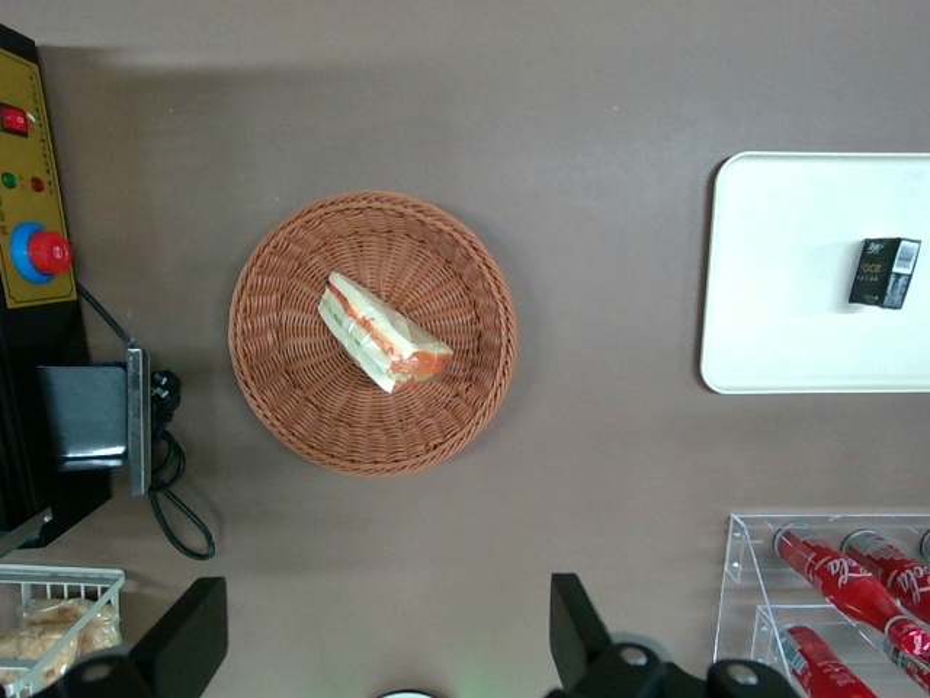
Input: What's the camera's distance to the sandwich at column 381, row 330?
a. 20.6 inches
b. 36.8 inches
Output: a.
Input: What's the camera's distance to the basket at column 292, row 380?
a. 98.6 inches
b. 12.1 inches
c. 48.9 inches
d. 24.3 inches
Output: d.
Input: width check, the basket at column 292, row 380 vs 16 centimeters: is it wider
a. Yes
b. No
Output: a.
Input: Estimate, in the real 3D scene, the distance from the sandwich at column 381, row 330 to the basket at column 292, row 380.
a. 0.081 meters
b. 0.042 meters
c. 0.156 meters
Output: c.
